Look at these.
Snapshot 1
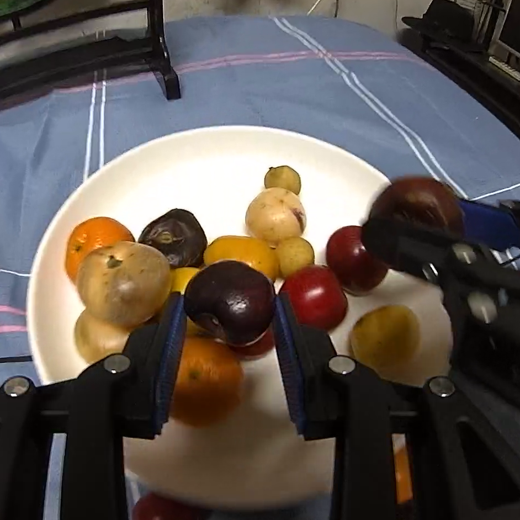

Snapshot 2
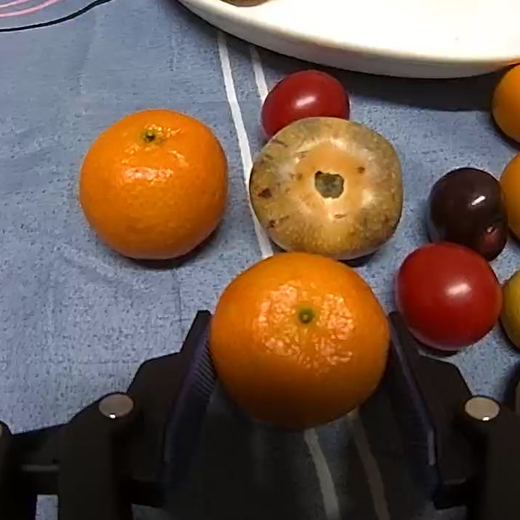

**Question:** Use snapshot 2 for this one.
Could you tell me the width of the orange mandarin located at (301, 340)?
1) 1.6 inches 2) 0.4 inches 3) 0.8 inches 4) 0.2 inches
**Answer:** 1

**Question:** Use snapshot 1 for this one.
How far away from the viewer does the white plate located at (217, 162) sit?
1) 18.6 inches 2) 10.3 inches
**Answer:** 2

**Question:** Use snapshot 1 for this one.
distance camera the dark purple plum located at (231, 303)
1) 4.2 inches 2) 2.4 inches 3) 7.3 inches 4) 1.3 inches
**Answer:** 1

